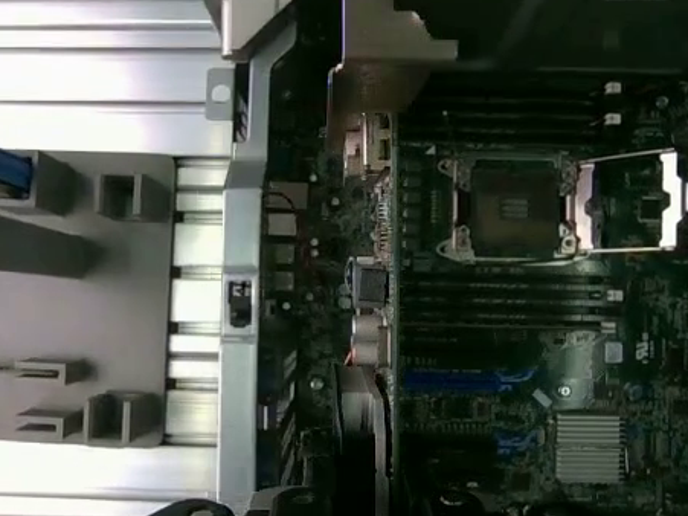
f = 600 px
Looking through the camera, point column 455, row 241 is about 402 millimeters away.
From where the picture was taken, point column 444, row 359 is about 400 millimeters away.
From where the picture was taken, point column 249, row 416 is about 252 millimeters away.
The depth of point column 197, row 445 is 415 millimeters.
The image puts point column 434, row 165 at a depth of 409 millimeters.
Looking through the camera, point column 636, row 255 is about 403 millimeters away.
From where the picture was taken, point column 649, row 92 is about 410 millimeters away.
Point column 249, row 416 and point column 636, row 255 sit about 288 millimeters from each other.
